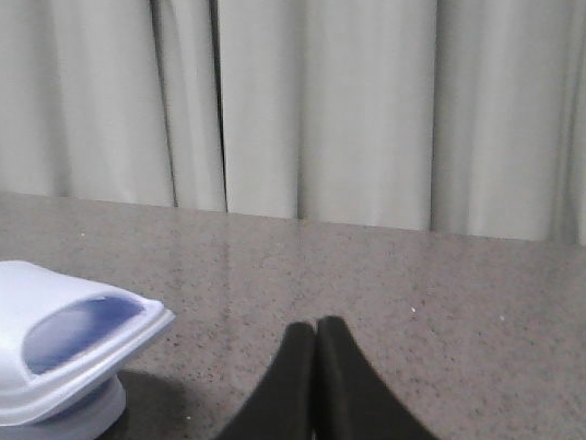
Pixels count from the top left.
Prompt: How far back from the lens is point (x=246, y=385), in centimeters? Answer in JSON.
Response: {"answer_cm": 36.1}

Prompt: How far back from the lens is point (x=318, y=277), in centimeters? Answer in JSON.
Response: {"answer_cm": 52.1}

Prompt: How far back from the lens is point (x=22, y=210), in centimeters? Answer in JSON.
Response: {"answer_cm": 71.0}

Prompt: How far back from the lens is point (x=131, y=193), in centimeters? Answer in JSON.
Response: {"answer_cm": 74.3}

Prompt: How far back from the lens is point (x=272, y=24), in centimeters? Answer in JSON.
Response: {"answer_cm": 61.8}

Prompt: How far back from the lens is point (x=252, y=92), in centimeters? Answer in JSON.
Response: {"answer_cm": 64.7}

